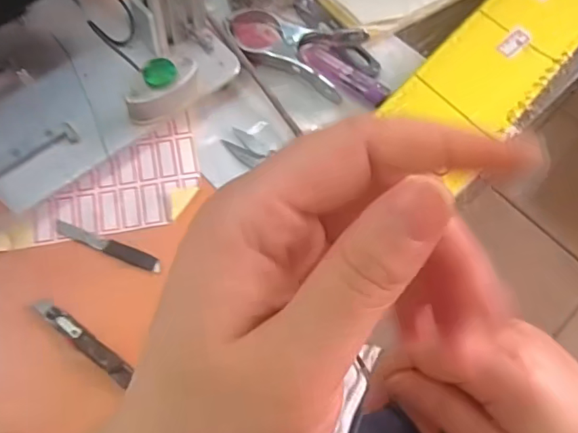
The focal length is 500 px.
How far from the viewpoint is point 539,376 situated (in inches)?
9.00

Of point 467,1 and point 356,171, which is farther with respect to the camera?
point 467,1

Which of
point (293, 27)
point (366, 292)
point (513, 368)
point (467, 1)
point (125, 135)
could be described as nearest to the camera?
point (366, 292)

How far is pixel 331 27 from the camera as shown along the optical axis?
430mm

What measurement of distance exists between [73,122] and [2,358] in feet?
0.536

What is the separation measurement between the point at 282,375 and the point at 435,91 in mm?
316

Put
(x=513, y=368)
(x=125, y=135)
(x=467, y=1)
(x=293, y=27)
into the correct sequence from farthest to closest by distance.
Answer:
(x=467, y=1) > (x=293, y=27) > (x=125, y=135) > (x=513, y=368)

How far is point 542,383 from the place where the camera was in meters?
0.226

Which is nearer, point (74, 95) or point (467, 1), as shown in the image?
point (74, 95)

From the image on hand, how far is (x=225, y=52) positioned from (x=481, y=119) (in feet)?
0.661

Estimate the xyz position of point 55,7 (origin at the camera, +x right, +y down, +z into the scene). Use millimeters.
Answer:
(-190, -171, 388)

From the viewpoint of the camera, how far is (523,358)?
230 mm

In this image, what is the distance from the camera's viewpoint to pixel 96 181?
0.355 m

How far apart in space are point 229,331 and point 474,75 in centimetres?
34.2

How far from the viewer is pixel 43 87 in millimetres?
363

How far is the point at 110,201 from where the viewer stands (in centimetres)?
35.3

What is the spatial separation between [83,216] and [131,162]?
52 mm

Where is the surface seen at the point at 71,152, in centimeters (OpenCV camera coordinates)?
(-15.4, -4.6, 34.2)

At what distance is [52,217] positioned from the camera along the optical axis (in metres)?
0.344

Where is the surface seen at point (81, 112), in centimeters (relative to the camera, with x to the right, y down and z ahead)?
(-15.2, -7.6, 35.4)

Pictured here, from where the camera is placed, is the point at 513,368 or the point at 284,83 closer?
the point at 513,368

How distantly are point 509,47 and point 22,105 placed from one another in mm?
382

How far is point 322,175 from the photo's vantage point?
0.416 feet
